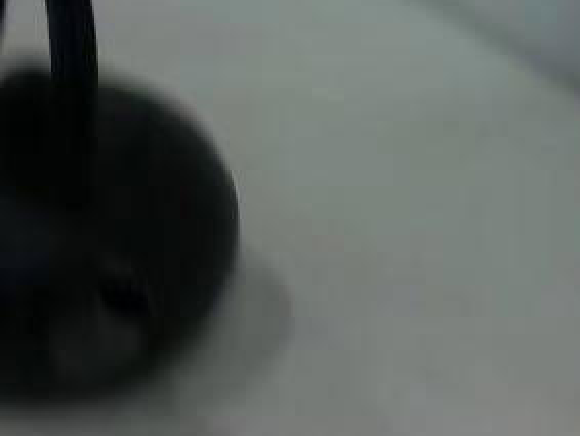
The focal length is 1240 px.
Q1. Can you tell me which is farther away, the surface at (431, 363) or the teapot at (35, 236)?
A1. surface at (431, 363)

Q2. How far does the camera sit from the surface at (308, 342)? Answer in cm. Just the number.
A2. 42

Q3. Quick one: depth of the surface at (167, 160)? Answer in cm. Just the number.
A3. 37

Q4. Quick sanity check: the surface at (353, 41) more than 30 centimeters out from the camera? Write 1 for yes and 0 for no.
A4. 1

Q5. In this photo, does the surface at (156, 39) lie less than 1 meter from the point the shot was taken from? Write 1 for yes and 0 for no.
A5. 1

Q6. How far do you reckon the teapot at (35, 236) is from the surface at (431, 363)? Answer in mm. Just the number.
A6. 142

